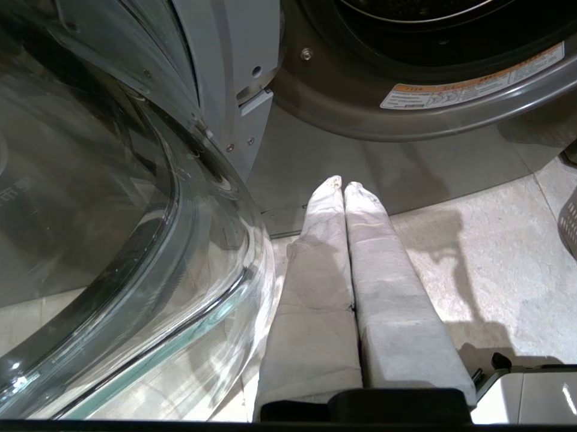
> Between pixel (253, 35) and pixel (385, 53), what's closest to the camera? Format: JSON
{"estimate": "pixel (253, 35)"}
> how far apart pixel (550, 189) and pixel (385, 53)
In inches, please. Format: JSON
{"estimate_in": 22.3}
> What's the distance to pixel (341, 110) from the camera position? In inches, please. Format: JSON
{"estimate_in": 17.7}
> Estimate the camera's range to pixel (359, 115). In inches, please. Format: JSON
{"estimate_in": 18.3}
